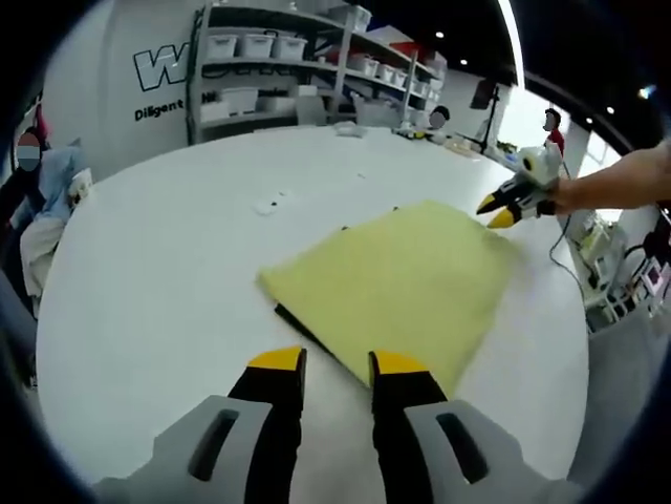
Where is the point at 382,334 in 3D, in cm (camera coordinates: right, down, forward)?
(3.6, 7.2, 17.9)

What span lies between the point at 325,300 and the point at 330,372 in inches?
2.64

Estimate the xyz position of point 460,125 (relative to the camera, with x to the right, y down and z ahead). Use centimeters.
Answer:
(283.6, -293.0, 404.0)

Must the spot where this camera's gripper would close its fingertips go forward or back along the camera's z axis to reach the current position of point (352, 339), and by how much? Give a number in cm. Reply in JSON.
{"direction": "forward", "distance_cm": 4.7}

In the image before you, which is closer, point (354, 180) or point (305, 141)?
point (354, 180)

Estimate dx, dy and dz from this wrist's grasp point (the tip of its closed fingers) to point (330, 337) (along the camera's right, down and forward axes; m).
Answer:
(-0.005, 0.020, 0.046)

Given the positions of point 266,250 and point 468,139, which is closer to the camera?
point 266,250

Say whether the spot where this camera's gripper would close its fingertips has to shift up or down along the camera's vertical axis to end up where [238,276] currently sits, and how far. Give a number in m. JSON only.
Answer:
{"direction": "up", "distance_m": 0.023}

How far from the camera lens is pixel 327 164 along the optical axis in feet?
1.683

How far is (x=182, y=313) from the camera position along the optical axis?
0.550 feet

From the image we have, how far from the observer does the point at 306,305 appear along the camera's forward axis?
0.195 meters

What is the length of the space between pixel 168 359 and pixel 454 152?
1415 millimetres

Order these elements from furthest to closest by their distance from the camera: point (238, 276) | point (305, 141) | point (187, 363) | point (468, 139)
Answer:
point (468, 139), point (305, 141), point (238, 276), point (187, 363)

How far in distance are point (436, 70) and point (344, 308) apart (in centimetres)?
520.7

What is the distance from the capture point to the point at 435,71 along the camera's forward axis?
10.344 ft

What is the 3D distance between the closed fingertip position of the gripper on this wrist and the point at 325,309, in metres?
0.070

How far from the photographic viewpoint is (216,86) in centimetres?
154.6

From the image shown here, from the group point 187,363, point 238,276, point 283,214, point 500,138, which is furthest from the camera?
point 500,138

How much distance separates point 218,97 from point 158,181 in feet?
5.945

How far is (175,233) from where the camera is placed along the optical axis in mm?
249

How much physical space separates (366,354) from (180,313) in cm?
17.4

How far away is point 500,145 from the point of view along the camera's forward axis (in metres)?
2.766

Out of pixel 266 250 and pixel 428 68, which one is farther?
pixel 428 68

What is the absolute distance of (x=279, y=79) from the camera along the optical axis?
1973 millimetres

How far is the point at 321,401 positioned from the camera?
0.447 feet

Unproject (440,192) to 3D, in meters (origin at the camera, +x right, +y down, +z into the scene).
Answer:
(0.245, -0.141, 0.487)

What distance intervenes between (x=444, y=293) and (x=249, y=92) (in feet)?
7.420
